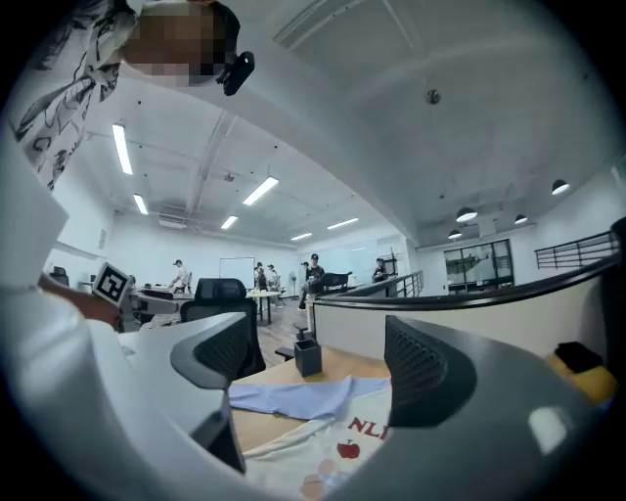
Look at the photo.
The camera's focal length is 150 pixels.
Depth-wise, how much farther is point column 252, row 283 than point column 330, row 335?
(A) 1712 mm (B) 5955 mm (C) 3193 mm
C

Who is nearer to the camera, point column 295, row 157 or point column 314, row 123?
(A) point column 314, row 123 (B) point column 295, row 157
A

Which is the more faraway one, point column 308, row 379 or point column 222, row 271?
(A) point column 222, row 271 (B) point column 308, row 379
A

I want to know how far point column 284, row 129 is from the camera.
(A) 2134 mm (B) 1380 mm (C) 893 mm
C

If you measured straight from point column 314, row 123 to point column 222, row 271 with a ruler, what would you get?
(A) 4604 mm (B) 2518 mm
A

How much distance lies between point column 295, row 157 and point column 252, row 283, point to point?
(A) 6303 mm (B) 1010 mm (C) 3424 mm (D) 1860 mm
C

